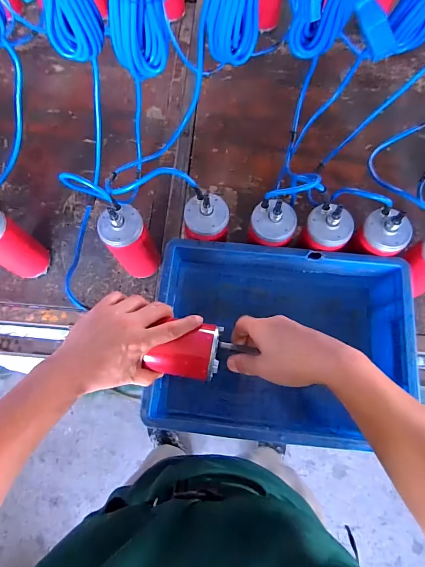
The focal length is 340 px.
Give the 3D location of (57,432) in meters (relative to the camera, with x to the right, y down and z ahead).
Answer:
(-0.606, 0.583, 1.320)

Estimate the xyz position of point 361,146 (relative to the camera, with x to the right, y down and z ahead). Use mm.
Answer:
(341, -313, 772)

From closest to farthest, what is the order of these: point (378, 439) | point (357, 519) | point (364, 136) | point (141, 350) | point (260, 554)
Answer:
point (260, 554) < point (378, 439) < point (141, 350) < point (364, 136) < point (357, 519)

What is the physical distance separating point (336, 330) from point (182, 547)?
1.554 ft

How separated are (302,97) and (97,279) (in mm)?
537

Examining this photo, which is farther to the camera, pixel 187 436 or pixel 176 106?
pixel 187 436

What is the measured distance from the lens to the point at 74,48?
0.48 metres

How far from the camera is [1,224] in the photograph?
0.56 m

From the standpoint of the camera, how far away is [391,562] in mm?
1139

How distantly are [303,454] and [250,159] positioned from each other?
3.550 ft

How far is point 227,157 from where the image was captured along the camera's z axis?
2.580ft

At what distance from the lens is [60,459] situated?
1.29 m

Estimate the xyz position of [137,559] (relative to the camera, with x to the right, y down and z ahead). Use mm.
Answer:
(-62, 227, 278)

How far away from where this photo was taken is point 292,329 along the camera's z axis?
389mm

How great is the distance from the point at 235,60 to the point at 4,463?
1.855 ft

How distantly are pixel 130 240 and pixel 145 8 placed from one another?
30.1 cm

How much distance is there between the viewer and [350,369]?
34.0 cm

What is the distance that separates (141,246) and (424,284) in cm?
52.9

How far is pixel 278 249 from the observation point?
1.863 ft

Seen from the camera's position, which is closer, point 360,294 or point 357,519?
point 360,294

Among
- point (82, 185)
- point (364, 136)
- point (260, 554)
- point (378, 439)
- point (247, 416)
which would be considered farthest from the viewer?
point (364, 136)

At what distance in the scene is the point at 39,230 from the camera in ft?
2.46
